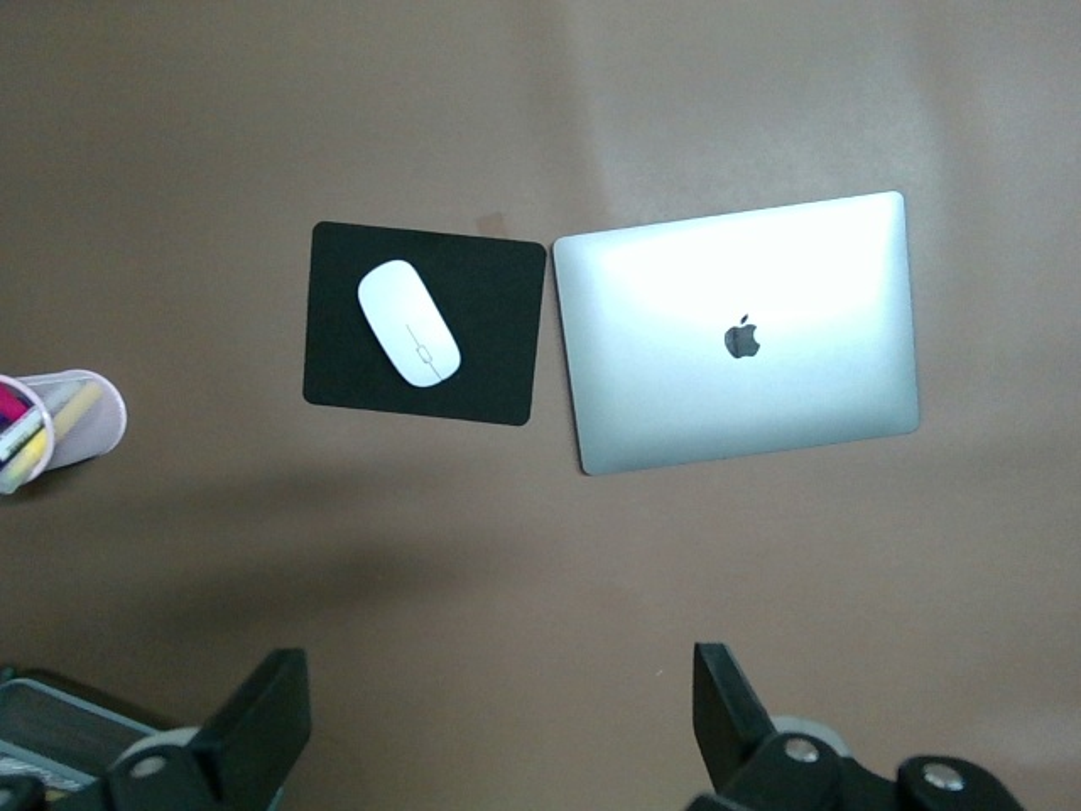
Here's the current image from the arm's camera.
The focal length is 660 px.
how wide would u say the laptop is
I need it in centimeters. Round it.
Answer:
21 cm.
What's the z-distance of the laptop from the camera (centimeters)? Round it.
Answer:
57 cm.
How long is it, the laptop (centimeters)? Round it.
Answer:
30 cm.
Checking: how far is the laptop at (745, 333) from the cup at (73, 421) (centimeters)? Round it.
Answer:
57 cm.
